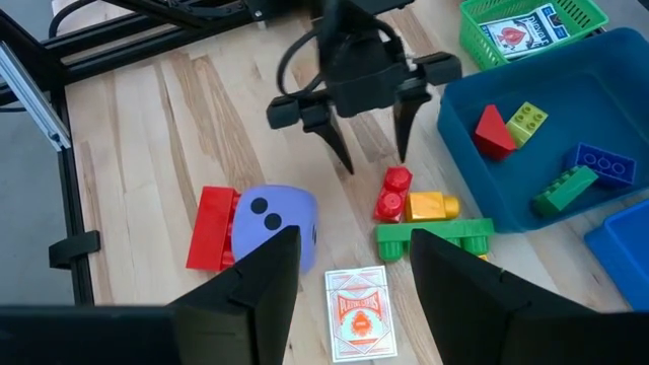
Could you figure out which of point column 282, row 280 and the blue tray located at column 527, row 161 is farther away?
It would be the blue tray located at column 527, row 161.
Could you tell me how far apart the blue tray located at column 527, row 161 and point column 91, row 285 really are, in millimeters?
I'd say 552mm.
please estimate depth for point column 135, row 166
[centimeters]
Depth: 43.4cm.
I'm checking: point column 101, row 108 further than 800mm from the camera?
no
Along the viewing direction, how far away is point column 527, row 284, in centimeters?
Close to 6.7cm.
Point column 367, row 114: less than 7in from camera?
no
